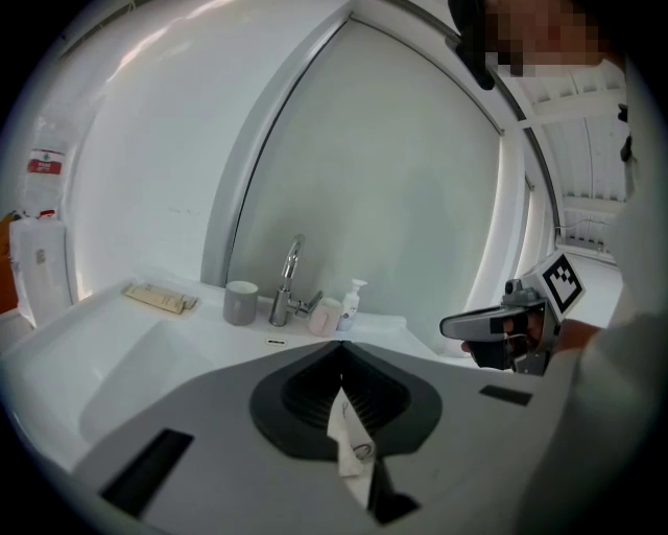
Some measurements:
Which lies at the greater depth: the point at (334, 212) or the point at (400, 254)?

the point at (400, 254)

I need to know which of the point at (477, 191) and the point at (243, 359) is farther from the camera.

the point at (477, 191)

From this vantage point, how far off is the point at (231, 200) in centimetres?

45.4 centimetres

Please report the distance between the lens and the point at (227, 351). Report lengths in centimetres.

32.6 centimetres

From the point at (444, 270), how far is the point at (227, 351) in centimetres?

106.9 centimetres

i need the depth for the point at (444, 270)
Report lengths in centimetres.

83.7 centimetres

